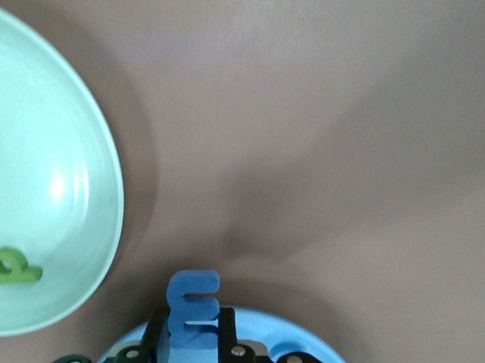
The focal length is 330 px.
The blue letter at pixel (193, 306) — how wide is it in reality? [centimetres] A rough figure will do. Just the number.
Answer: 2
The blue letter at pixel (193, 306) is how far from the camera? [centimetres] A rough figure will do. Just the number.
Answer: 15
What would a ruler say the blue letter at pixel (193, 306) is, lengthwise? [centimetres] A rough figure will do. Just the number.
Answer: 4
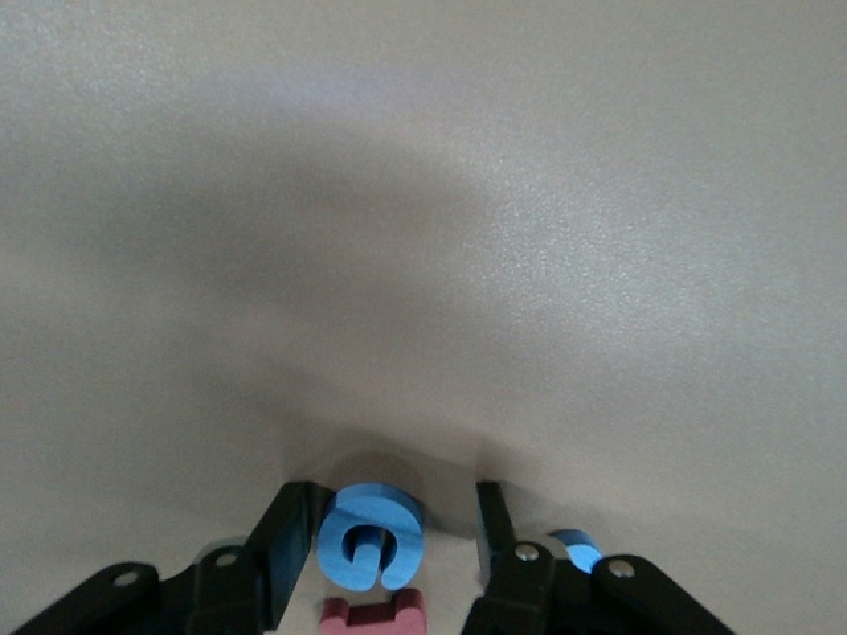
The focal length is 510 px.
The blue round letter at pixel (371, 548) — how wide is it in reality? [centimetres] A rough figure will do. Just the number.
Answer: 3
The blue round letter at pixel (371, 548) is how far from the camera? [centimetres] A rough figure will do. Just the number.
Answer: 15
